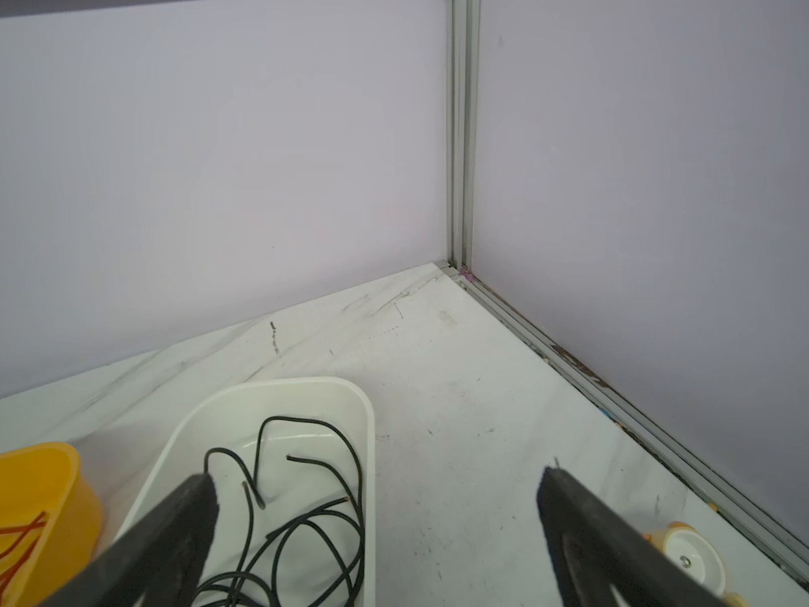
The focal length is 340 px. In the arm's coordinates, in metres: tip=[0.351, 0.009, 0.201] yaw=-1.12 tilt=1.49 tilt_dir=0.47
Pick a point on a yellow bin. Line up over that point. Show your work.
Yellow bin: at (2, 489)
Where the gripper would land: below the picture
Offset right in the picture ≈ -0.329 m
Offset up in the picture ≈ 0.109 m
Picture right, in the arm's axes = (cos(yaw), sin(yaw)) = (cos(-1.12), sin(-1.12)) = (0.436, -0.900)
Picture up, in the arm's axes = (-sin(yaw), cos(yaw)) = (0.900, 0.436)
Move = offset right · picture right + offset up · picture up = -0.329 · (0.436, -0.900) + 0.109 · (0.900, 0.436) = (-0.045, 0.344) m
Target = tip + move = (0.351, 0.009) + (-0.045, 0.344) = (0.306, 0.353) m
Distance to move = √((-0.045)² + 0.344²) = 0.347 m
Lined up before moving (within 0.02 m)? 0.347 ≥ 0.02, so no
